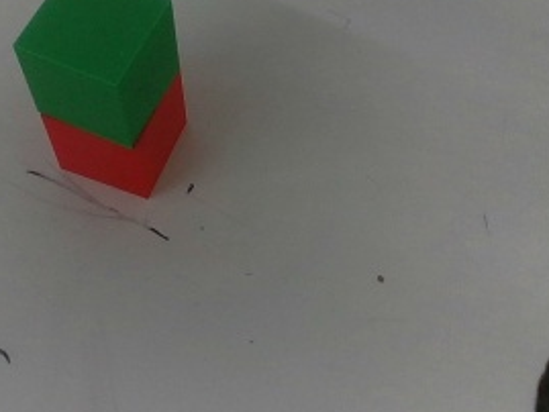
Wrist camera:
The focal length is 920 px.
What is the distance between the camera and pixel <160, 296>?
43.4 cm
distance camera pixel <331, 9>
52.6 cm
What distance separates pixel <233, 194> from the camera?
46.2 cm
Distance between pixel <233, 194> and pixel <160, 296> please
6.5 cm
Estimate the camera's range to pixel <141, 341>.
42.4 cm
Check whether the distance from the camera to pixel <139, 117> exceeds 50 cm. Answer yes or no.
no
